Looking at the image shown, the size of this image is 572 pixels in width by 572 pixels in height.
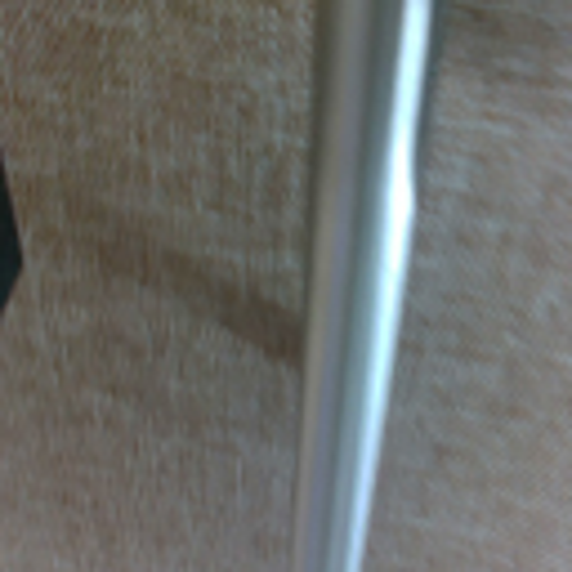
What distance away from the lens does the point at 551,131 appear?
91 millimetres

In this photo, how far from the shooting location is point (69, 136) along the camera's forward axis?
0.10 meters

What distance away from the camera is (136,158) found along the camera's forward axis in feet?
0.33

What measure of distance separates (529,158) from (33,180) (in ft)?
0.30

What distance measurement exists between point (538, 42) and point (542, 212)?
23mm

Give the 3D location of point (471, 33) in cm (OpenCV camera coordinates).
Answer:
(2.8, -2.9, 8.6)

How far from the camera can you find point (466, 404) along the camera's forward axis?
12.2cm

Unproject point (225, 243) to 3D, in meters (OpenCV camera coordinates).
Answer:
(-0.012, -0.006, 0.107)

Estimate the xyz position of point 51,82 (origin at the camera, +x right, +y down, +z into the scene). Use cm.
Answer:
(-4.1, -2.6, 9.6)

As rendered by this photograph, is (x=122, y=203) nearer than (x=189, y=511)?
Yes

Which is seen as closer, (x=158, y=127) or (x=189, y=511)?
(x=158, y=127)

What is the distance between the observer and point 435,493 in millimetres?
138

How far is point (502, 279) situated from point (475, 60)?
3.3 cm

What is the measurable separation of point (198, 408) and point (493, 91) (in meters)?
0.08

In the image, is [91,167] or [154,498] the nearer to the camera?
[91,167]

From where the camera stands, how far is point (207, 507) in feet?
0.49

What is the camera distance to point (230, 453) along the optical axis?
0.14 metres

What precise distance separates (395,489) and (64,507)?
0.09 meters

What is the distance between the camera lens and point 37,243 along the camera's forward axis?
114 mm

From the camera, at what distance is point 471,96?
0.294ft

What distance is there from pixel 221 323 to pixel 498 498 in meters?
0.07
